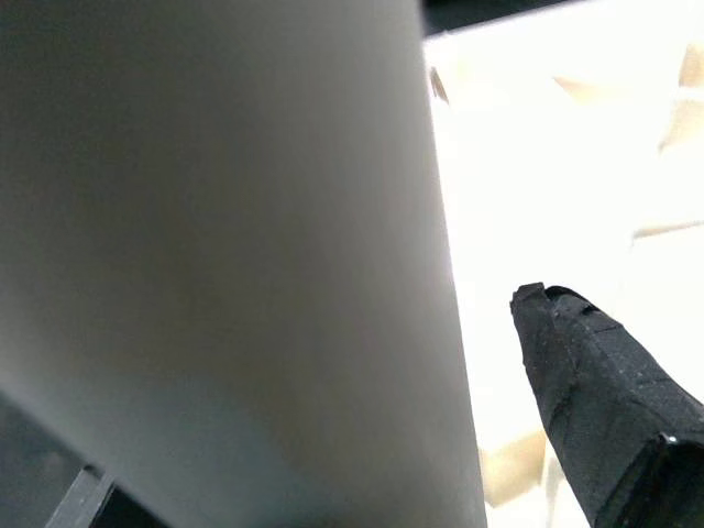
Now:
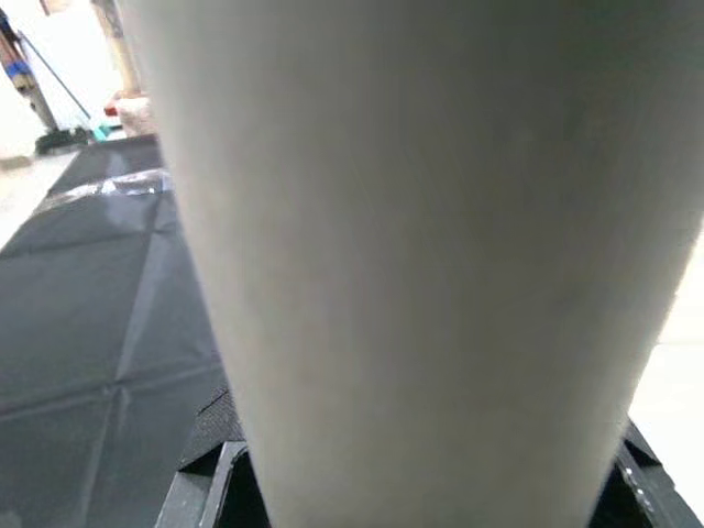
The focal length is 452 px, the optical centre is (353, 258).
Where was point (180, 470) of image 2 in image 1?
on the gripper
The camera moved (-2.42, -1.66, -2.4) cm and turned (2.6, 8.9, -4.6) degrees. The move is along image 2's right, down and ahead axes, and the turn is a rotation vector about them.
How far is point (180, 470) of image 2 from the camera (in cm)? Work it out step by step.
Match in image 1: it moves with the camera, so can't triangulate
Depth ≈ 6.4 cm
